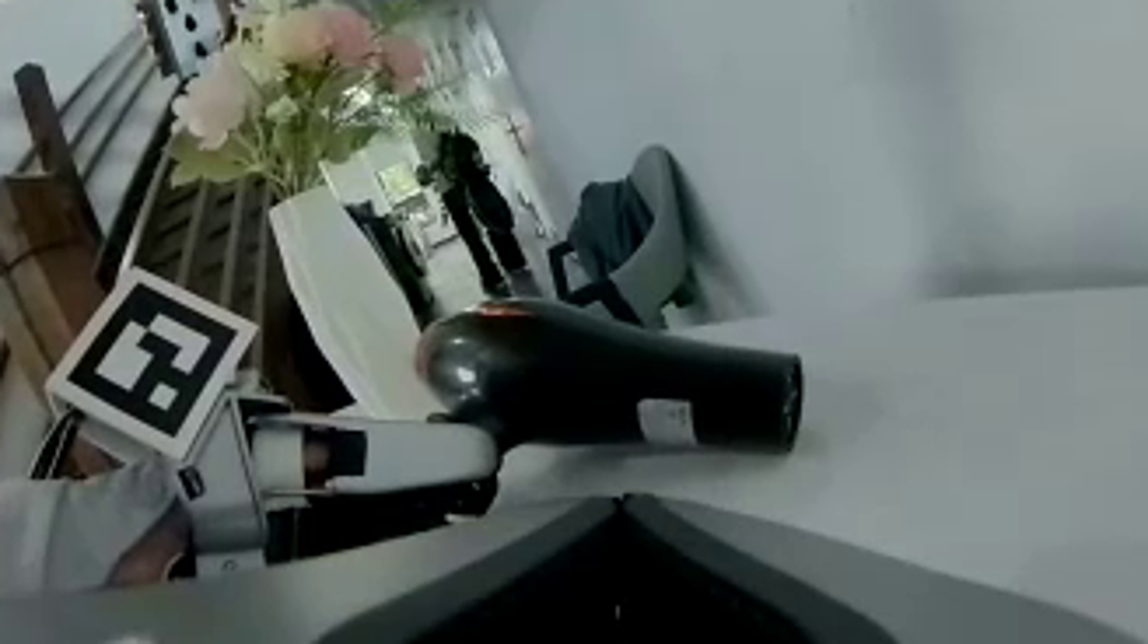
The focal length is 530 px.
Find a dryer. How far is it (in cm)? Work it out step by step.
Pixel: (628, 379)
Endpoints: (608, 444), (609, 321)
Size in pixels = √((609 − 608)² + (444 − 321)²) = 123 px
Real size ≈ 6.2 cm
Distance = focal length × real size / size in pixels = 530 × 6.2 / 123 = 26.7 cm
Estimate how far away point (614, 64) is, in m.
1.226
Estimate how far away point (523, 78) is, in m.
2.473
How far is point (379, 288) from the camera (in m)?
0.374
